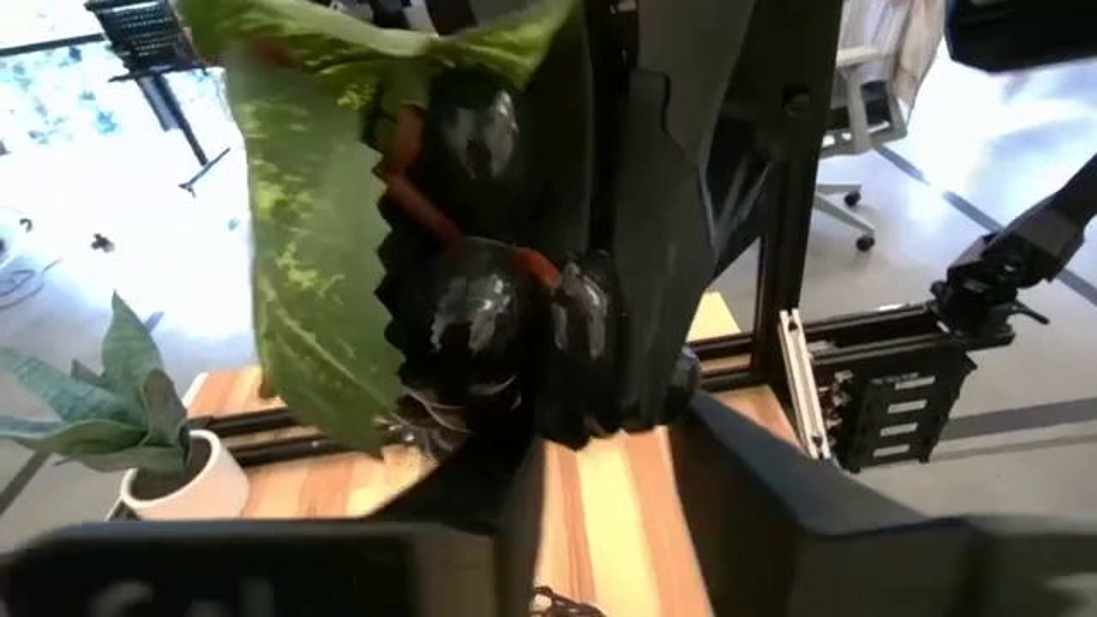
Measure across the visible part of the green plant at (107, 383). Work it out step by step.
Physical span ~ 12.0 cm
Opposite edges: (23, 383), (172, 383)
Span in pixels = 172 - 23 = 149 px
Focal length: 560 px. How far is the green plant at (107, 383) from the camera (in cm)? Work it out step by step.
Depth = focal length * physical span / span in pixels = 560 * 12.0 / 149 = 45.1 cm
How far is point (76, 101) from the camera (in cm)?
410.2
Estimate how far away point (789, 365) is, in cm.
58.2
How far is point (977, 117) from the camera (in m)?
3.076
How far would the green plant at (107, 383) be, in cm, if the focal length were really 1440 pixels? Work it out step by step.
Depth = focal length * physical span / span in pixels = 1440 * 12.0 / 149 = 116.0 cm
